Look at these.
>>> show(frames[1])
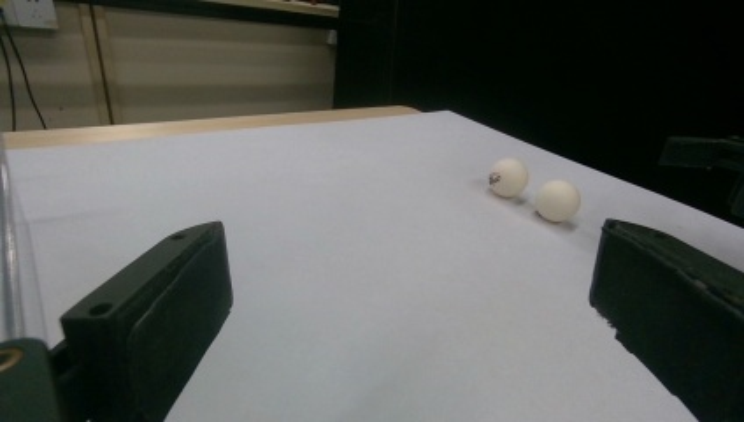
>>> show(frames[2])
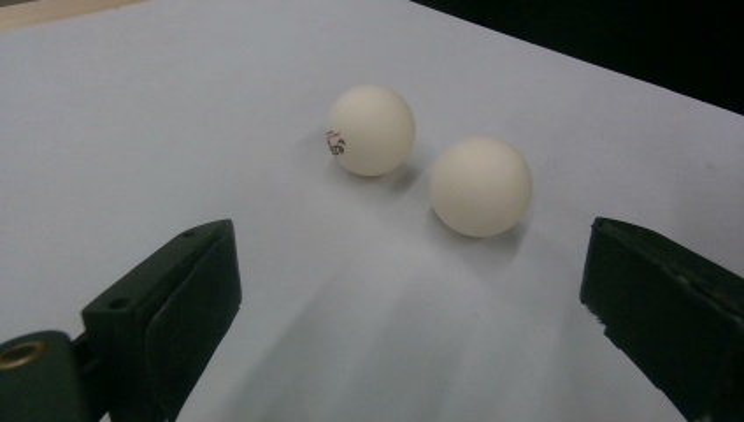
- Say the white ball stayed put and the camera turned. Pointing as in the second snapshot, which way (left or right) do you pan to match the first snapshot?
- left
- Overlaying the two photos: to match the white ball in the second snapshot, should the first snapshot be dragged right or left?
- left
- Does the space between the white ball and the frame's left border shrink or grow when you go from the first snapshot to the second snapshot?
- shrink
